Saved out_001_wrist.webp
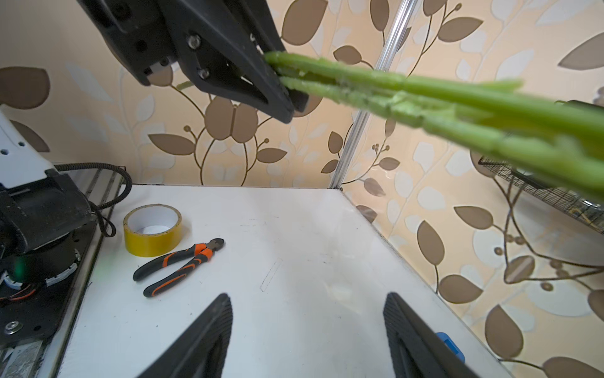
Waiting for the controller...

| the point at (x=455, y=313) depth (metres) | 0.53 |
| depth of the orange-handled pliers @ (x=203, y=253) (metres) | 0.43 |
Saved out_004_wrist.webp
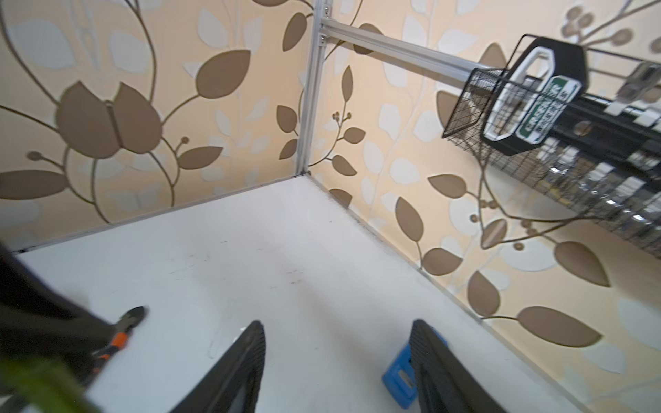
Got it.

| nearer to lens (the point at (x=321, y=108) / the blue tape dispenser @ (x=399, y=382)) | blue tape dispenser @ (x=399, y=382) |
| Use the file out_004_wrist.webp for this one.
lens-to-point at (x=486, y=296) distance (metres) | 0.51 |
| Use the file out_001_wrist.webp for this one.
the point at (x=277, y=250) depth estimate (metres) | 0.52 |
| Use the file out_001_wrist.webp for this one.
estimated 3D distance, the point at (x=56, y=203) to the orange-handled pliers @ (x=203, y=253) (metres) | 0.22 |
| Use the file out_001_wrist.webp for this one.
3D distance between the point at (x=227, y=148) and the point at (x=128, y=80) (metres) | 0.28 |
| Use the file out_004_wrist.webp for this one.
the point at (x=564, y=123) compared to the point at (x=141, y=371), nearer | point at (x=564, y=123) |
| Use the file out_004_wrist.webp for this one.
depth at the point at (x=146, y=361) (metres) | 0.34 |
